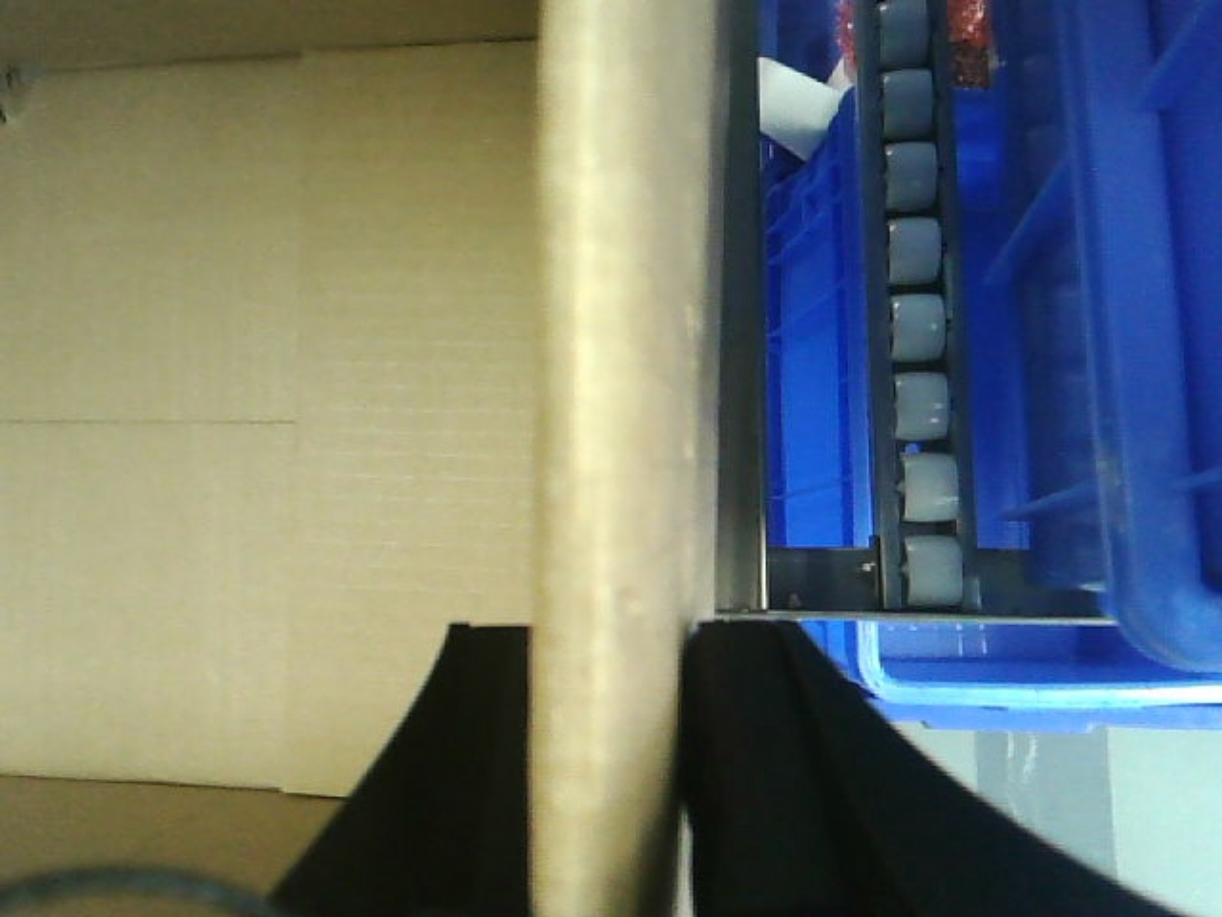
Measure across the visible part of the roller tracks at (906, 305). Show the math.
Actual size ≈ 4.0 cm
Edges: (868, 307), (960, 303)
Size in the image = √((960 - 868)² + (307 - 303)²) = 92 px
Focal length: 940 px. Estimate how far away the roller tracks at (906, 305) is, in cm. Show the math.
Distance from the camera = focal length × actual size / size in the image = 940 × 4.0 / 92 = 40.9 cm
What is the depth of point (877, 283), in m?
0.43
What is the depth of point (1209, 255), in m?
0.23
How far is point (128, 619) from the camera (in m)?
0.33
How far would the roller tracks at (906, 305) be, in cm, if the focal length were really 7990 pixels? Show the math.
Distance from the camera = focal length × actual size / size in the image = 7990 × 4.0 / 92 = 347.4 cm
